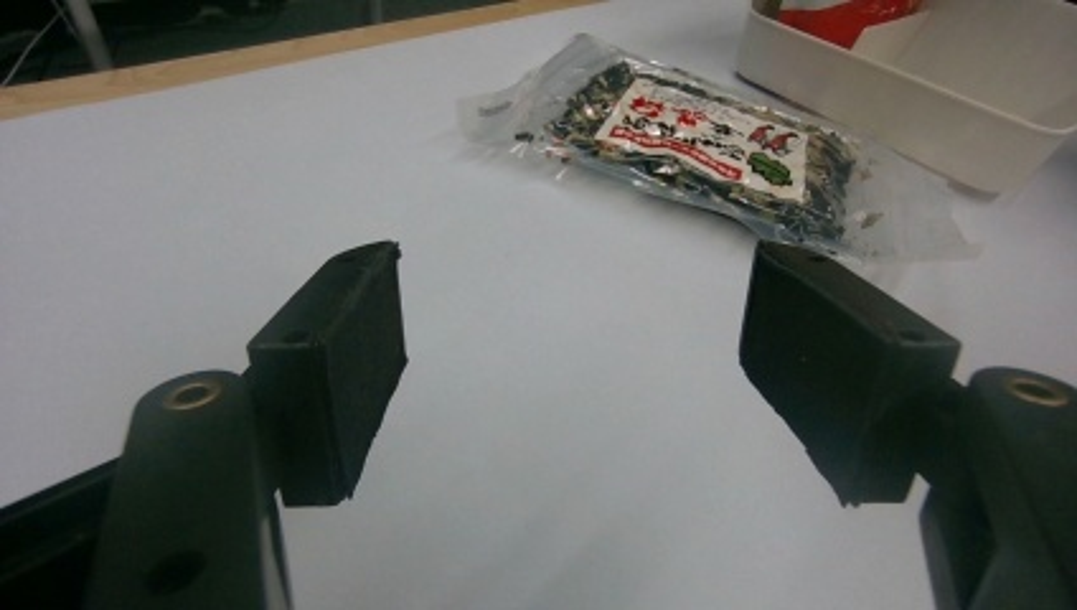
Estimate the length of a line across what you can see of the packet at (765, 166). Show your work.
True size: about 26.7 cm
Edges: (519, 84), (955, 229)
Size in the image = sqrt((955 - 519)^2 + (229 - 84)^2) = 459 px
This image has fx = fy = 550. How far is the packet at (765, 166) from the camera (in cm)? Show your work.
Distance from the camera = focal length * true size / size in the image = 550 * 26.7 / 459 = 32.0 cm
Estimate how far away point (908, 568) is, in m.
0.181
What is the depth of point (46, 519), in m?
0.061
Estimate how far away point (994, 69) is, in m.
0.422
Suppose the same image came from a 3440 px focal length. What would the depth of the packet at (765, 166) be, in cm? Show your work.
Distance from the camera = focal length * true size / size in the image = 3440 * 26.7 / 459 = 200.1 cm
